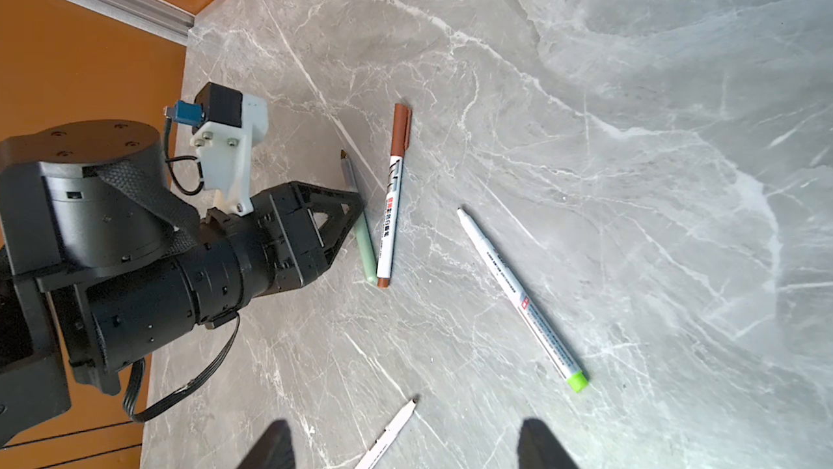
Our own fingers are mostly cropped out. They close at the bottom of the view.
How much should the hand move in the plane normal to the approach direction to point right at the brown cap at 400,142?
It's 0.007 m to the left and 0.037 m down in the gripper's frame.
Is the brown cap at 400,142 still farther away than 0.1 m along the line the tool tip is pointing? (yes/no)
Yes.
